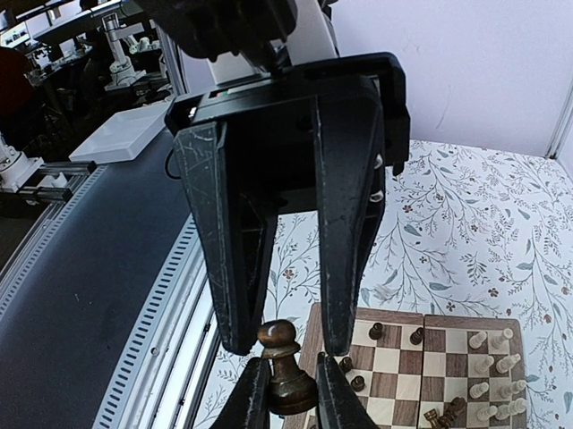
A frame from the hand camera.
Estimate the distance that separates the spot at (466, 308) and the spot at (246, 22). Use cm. Around 43.2 centimeters, point to point.
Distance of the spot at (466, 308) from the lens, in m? Roughly 0.363 meters from the viewpoint.
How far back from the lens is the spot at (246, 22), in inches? Looks like 3.0 inches.
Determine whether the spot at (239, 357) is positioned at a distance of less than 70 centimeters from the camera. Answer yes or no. Yes.
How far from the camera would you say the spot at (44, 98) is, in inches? It's roughly 93.3 inches from the lens.
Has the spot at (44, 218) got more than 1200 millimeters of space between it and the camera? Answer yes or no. No.
